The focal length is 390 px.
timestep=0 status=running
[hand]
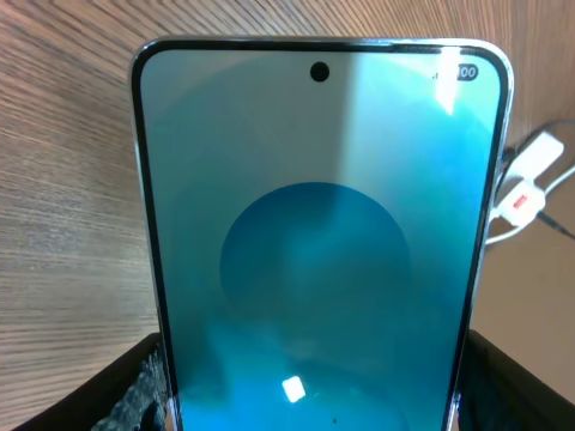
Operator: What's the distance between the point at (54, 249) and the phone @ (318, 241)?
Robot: My estimate is 13.1 cm.
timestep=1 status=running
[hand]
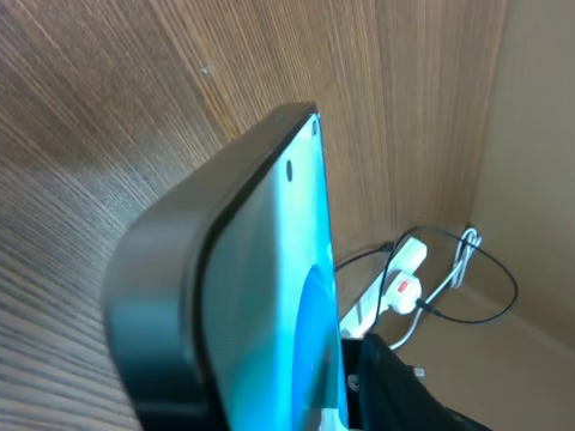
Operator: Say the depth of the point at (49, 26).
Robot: Depth: 16.0 cm.
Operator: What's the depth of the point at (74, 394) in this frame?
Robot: Maybe 26.3 cm.
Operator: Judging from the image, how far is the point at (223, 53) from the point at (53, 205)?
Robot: approx 11.8 cm
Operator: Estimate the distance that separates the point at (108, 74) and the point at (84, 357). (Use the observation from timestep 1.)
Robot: roughly 17.6 cm
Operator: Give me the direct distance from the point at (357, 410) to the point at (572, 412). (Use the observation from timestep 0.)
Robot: I get 4.7 cm.
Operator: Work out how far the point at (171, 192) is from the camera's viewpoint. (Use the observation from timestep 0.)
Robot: Looks like 7.7 cm.
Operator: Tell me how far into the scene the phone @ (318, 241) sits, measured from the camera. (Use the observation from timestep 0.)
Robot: I'd say 7.8 cm.
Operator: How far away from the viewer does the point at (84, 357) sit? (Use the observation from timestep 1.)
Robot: Looks like 25.3 cm.
